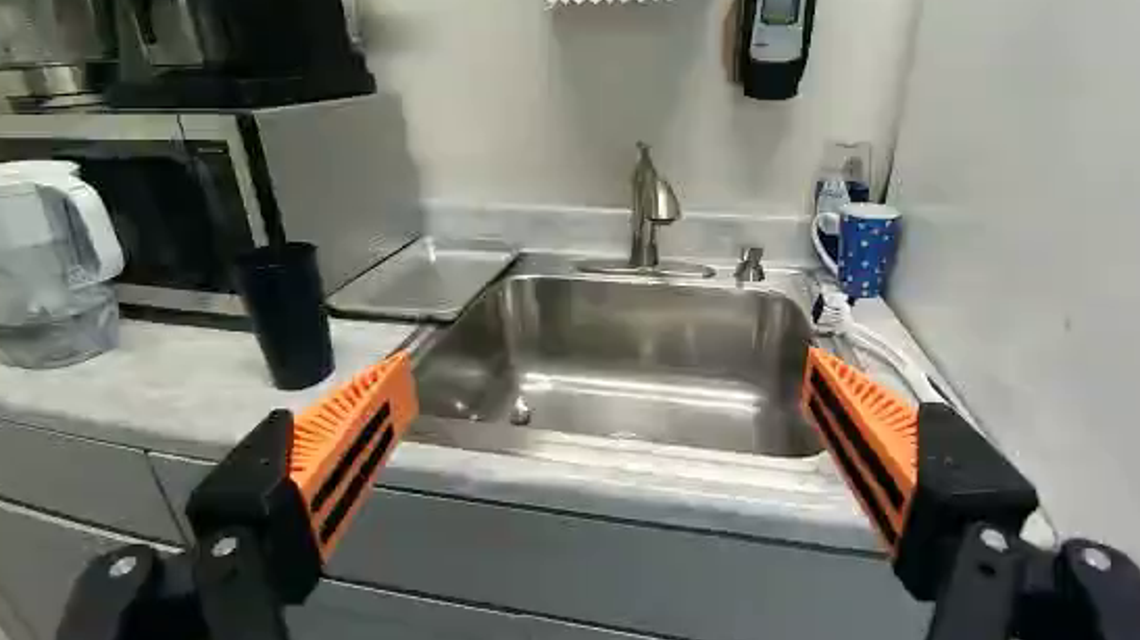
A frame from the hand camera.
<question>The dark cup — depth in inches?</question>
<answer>22.9</answer>
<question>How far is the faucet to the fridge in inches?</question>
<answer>21.9</answer>
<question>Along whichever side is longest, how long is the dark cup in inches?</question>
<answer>7.1</answer>
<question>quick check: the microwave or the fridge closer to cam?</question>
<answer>fridge</answer>
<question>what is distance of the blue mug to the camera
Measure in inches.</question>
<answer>31.1</answer>
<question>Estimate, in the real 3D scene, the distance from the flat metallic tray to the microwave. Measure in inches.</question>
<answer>8.5</answer>
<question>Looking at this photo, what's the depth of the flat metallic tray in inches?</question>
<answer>36.3</answer>
